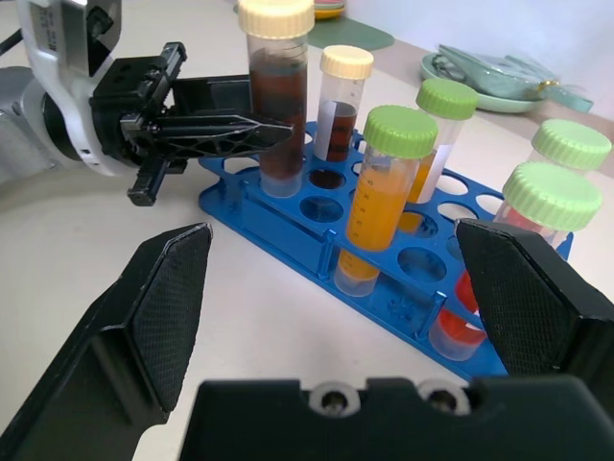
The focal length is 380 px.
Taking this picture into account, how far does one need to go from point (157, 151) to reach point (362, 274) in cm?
13.6

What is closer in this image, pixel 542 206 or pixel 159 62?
pixel 542 206

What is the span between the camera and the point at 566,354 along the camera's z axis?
6.3 centimetres

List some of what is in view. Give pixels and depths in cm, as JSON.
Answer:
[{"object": "brown tube", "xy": [277, 90], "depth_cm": 18.6}]

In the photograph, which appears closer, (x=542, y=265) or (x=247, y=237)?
(x=542, y=265)

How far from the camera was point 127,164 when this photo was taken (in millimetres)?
218

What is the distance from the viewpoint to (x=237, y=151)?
203 mm

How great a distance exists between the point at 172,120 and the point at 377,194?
0.113m

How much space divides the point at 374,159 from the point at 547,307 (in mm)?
125

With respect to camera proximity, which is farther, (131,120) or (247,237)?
(247,237)

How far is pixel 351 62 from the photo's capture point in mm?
235

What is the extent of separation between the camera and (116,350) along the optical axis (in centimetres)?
6.1

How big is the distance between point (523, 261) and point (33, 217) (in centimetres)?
30.1

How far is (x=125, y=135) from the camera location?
0.200m

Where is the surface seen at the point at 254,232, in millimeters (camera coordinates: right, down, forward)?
(-36, 2, 264)

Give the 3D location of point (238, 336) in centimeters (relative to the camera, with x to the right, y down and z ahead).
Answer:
(-3.9, 6.1, 21.7)

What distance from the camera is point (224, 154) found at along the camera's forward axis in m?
0.202

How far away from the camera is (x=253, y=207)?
25.0cm
